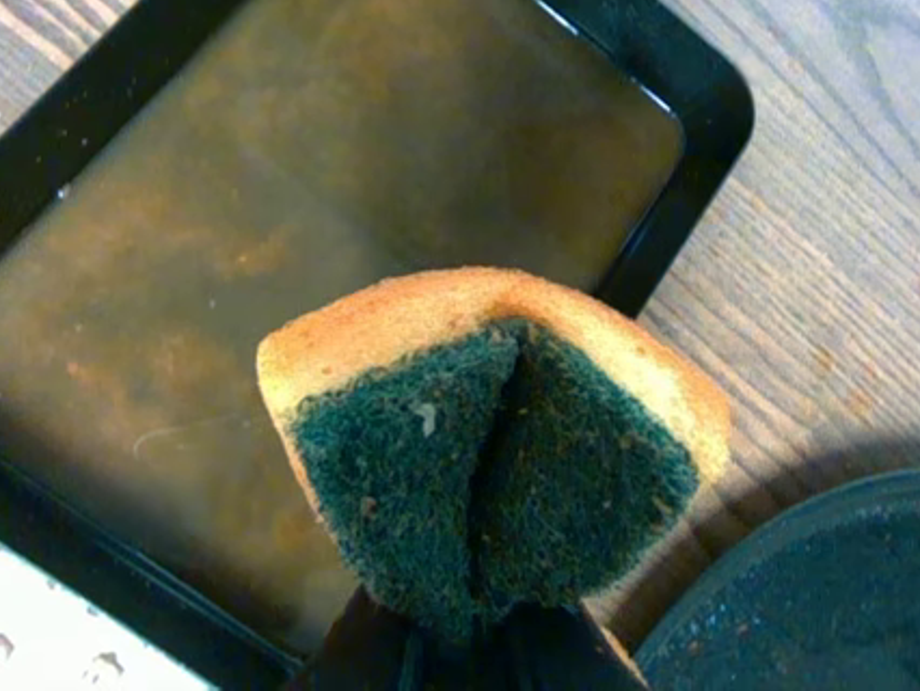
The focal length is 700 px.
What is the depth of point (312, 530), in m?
0.242
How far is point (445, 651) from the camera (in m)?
0.071
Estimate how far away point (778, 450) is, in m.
0.295
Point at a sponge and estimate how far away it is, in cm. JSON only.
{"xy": [504, 432], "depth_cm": 7.3}
